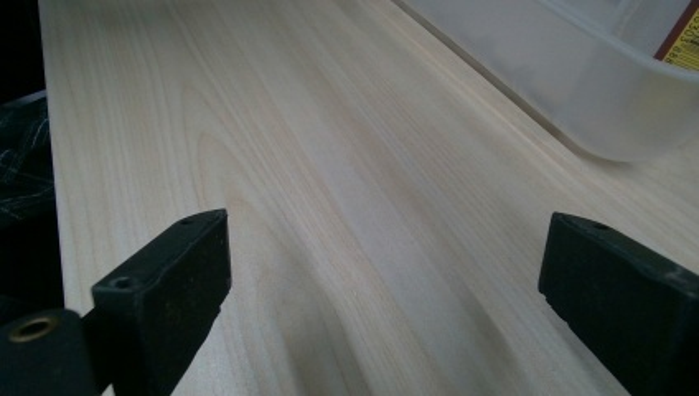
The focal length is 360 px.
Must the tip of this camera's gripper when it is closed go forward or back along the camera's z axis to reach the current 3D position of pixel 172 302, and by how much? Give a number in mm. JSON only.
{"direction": "back", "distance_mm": 49}

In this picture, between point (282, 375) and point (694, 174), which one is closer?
point (282, 375)

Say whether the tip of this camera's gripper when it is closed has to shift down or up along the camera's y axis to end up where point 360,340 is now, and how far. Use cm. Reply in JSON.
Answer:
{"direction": "down", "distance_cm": 4.1}

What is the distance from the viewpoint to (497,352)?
0.114 m

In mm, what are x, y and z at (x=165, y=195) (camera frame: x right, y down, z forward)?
(-79, -1, 154)

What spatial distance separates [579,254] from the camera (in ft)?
0.255

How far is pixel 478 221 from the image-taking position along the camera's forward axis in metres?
0.139

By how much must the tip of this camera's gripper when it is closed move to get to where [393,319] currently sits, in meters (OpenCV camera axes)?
(0.006, 0.035, 0.009)

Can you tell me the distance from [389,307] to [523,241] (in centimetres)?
5.6

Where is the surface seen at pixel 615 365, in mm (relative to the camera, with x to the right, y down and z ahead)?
(52, 33, 69)

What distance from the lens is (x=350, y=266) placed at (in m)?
0.132

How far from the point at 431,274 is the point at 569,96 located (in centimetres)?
8.7

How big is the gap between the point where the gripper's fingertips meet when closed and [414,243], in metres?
0.030

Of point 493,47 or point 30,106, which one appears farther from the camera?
point 30,106

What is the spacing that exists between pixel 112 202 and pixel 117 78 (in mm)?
86

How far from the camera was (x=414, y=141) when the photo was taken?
161mm

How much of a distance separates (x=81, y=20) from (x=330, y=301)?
250 mm

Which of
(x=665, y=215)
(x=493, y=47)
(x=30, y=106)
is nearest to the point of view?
(x=665, y=215)

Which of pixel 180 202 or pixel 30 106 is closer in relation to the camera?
pixel 180 202

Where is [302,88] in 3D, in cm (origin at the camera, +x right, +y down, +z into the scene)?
(-2.4, -5.6, 18.4)

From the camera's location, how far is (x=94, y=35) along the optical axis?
0.730 feet

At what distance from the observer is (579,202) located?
141 millimetres

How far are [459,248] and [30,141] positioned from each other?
0.288 meters

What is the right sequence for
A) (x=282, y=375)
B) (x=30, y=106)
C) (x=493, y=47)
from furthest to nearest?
(x=30, y=106)
(x=493, y=47)
(x=282, y=375)

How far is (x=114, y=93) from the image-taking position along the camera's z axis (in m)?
0.192

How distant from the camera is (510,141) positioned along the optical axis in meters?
0.159

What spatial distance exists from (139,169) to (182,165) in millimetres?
20
